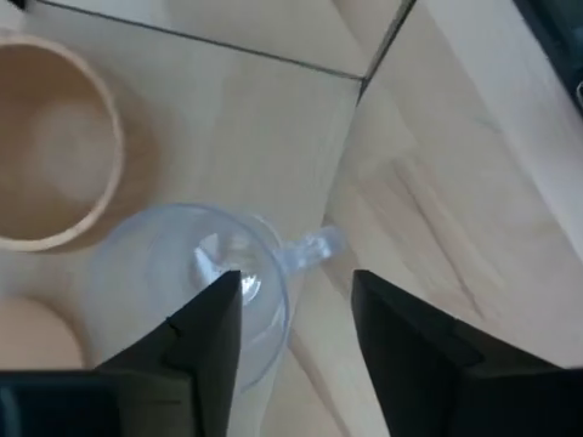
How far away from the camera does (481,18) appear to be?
0.25 m

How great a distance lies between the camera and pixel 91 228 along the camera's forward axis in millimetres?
158

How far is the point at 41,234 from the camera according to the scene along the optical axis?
17.1 centimetres

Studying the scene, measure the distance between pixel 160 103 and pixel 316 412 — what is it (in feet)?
0.71

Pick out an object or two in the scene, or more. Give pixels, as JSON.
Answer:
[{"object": "clear glass", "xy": [193, 285]}]

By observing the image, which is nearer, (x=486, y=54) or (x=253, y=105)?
(x=253, y=105)

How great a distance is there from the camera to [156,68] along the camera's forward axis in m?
0.21

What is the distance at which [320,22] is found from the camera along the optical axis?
9.90 inches

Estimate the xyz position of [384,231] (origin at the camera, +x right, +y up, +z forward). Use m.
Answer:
(0.059, -0.008, 0.255)

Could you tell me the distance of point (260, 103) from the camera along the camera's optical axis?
21.1 centimetres

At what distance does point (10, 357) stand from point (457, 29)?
0.989 feet

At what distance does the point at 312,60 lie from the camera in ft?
0.83

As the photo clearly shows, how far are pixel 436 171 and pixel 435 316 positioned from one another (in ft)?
0.63

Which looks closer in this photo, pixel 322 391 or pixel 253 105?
pixel 253 105

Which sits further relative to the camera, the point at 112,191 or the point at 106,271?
the point at 106,271

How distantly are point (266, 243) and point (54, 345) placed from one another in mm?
123

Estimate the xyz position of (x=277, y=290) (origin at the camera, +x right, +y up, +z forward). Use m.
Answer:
(-0.008, -0.040, 0.215)

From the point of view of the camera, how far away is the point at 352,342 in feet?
0.85
